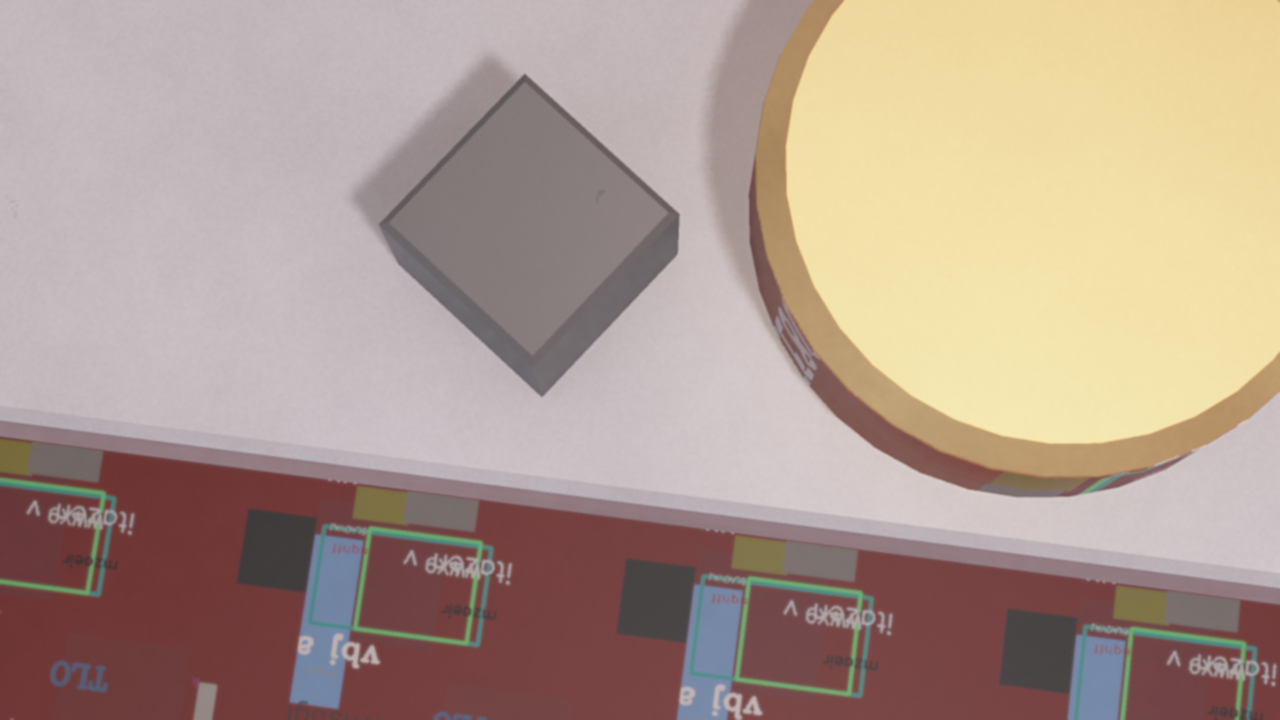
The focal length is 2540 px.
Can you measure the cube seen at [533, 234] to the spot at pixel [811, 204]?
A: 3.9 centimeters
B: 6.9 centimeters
A: 3.9 centimeters
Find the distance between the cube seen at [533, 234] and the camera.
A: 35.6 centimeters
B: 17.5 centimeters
A: 35.6 centimeters
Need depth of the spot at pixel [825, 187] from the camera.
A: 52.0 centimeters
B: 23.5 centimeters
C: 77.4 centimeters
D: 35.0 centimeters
D: 35.0 centimeters
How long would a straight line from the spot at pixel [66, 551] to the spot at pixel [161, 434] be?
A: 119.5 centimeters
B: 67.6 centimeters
B: 67.6 centimeters
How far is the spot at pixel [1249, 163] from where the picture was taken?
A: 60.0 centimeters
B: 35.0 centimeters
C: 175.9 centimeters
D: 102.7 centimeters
B: 35.0 centimeters
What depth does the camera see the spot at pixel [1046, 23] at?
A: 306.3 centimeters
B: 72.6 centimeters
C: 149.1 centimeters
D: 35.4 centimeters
D: 35.4 centimeters
